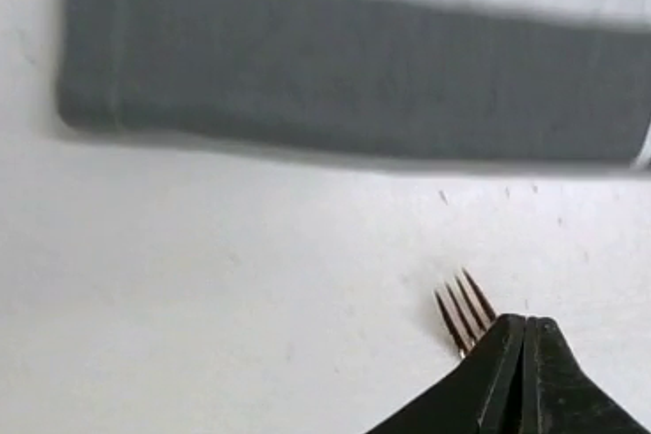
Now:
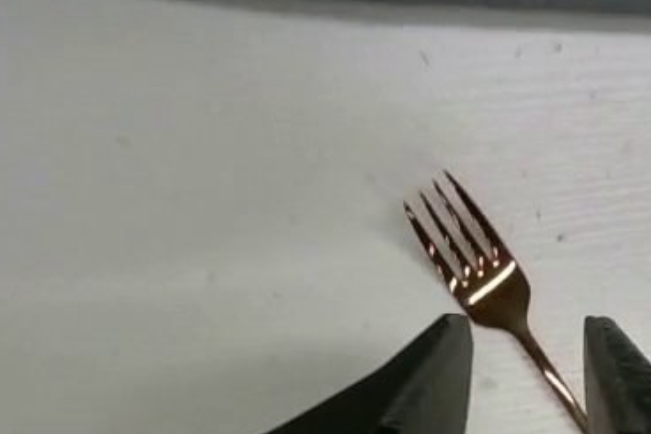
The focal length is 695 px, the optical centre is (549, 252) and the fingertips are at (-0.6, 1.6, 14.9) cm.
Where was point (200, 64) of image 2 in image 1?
[293, 202]
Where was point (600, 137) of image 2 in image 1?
[568, 249]
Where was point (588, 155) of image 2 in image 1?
[560, 261]
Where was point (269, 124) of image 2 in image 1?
[336, 242]
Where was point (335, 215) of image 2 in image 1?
[380, 306]
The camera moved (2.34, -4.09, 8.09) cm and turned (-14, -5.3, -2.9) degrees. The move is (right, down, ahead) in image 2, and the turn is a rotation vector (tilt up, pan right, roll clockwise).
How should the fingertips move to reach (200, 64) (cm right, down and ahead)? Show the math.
In image 1: (293, 202)
Lens distortion: small
Without the rotation = (293, 202) rotated by (14, 5.3, 2.9) degrees = (360, 17)
Shift in x = 360 - 200 = 160 px
Pixels from centre = 360 - 549 = -189 px
Depth = (focal length * move right - pixels from centre * move ahead) / shift = (695 * 2.34 - (-189) * 8.09) / 160 = (1626.3 - (-1529.01)) / 160 = 3155.31 / 160 = 19.7 cm
Right of the camera: about -10.0 cm
Down from the camera: about -5.4 cm
From the fingertips = (right, down, depth) - fingertips = (-10.0, -5.4, 19.7) - (-0.6, 1.6, 14.9) = (-9.4, -7.0, 4.8) cm
Between the fingers? no
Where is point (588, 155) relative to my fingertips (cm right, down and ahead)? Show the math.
In image 1: (560, 261)
Lens distortion: small
Without the rotation = (560, 261) rotated by (14, 5.3, 2.9) degrees = (630, 90)
Shift in y = 90 - 155 = -65 px
Pixels from centre = 90 - 252 = -162 px
Depth = (focal length * move down - pixels from centre * move ahead) / shift = (695 * (-4.09) - (-162) * 8.09) / (-65) = (-2842.55 - (-1310.58)) / (-65) = -1531.97 / (-65) = 23.6 cm
Right of the camera = (x - centre x) * depth / focal length = (588 - 549) * 23.6 / 695 = 1.3 cm
Down from the camera = (y - centre y) * depth / focal length = (155 - 252) * 23.6 / 695 = -3.3 cm
From the fingertips = (right, down, depth) - fingertips = (1.3, -3.3, 23.6) - (-0.6, 1.6, 14.9) = (1.9, -4.9, 8.7) cm
Between the fingers? no
